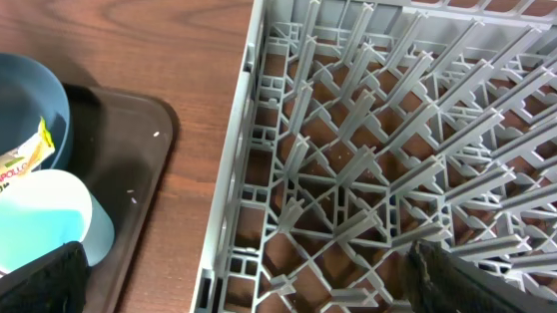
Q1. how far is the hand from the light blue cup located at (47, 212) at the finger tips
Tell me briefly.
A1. It measures 238 mm.

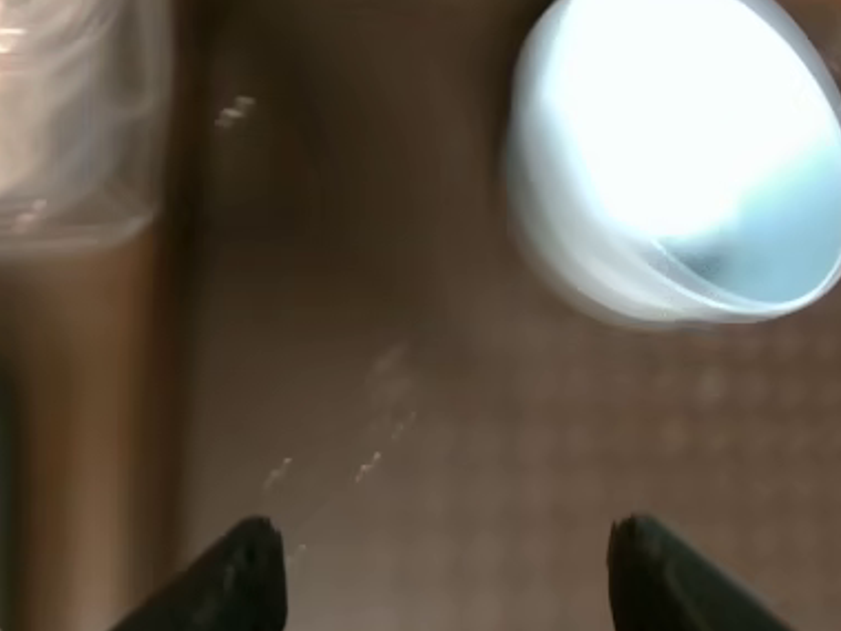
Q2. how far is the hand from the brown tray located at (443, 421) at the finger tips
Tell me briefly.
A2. It measures 139 mm.

